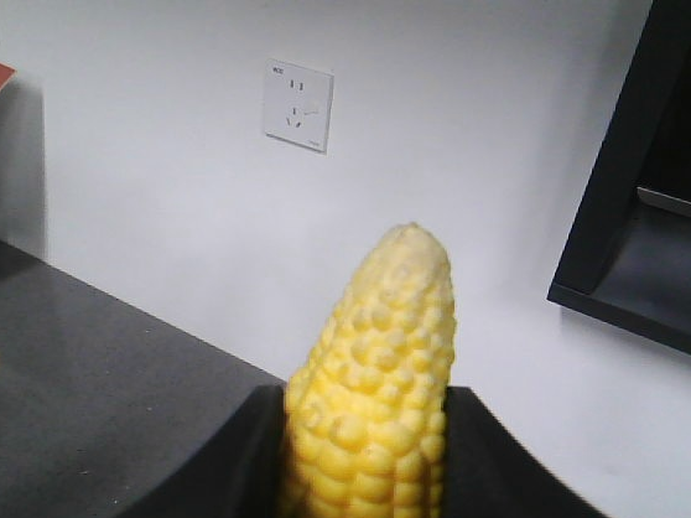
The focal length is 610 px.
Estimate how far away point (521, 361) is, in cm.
70.7
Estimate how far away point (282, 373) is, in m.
0.904
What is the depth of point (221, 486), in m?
0.079
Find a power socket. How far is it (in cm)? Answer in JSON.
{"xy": [296, 110], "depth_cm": 71.7}
